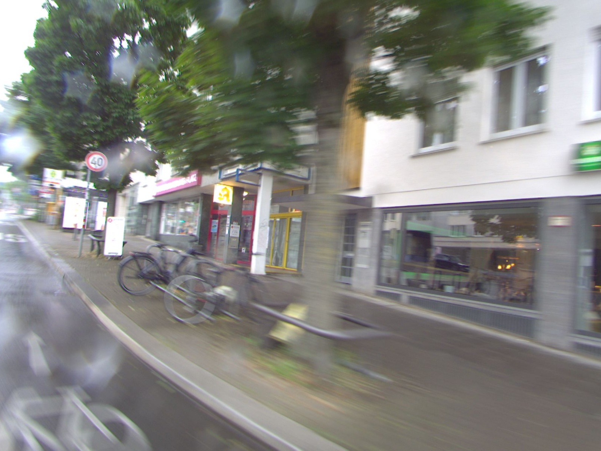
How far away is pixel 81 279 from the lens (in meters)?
8.01

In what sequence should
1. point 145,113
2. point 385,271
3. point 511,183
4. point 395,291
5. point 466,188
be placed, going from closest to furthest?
point 145,113 → point 511,183 → point 466,188 → point 395,291 → point 385,271

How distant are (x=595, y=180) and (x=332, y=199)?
5.40 metres

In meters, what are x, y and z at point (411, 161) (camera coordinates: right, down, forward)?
(2.98, -1.66, 9.91)

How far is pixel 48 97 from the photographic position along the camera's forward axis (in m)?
11.2

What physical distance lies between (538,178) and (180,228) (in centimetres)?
1828

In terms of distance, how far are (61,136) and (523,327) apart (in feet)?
44.2

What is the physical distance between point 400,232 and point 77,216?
590 inches

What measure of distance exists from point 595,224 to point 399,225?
4963mm

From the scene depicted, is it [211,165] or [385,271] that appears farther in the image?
[385,271]

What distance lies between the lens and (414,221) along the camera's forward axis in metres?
11.4

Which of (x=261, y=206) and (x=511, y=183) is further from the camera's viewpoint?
(x=261, y=206)

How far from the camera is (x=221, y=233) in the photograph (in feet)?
61.9

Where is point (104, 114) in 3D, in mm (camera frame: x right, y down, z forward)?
(-7215, -3920, 14031)

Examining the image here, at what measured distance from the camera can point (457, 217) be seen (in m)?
9.64

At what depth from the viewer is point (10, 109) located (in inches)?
1201

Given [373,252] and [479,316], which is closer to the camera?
[479,316]

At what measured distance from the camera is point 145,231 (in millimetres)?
26481

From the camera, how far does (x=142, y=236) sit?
2687cm

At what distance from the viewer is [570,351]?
645cm

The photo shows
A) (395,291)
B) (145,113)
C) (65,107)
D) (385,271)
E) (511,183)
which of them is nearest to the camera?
(145,113)

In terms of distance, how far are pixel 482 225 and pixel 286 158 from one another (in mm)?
10231

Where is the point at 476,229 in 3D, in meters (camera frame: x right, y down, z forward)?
(5.88, 0.14, 12.20)
